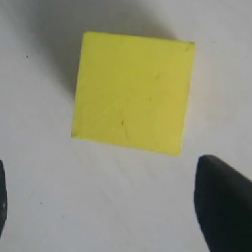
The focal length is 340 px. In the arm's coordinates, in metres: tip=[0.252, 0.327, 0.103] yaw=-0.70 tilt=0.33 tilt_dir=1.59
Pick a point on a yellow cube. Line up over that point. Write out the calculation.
Yellow cube: at (130, 92)
Going straight down, the gripper lands at: (122, 141)
Error right in the picture: about 0.003 m
Error up in the picture: about 0.026 m
Picture right, in the arm's axes = (cos(yaw), sin(yaw)) = (cos(-0.70), sin(-0.70)) = (0.765, -0.644)
Picture up, in the arm's axes = (-sin(yaw), cos(yaw)) = (0.644, 0.765)
Move = error right * picture right + error up * picture up = 0.003 * (0.765, -0.644) + 0.026 * (0.644, 0.765) = (0.019, 0.018) m
New position = tip + move = (0.252, 0.327) + (0.019, 0.018) = (0.271, 0.345) m
Length of the move = sqrt(0.019^2 + 0.018^2) = 0.026 m
Lined up already (within 0.02 m)? 0.026 >= 0.02, so no
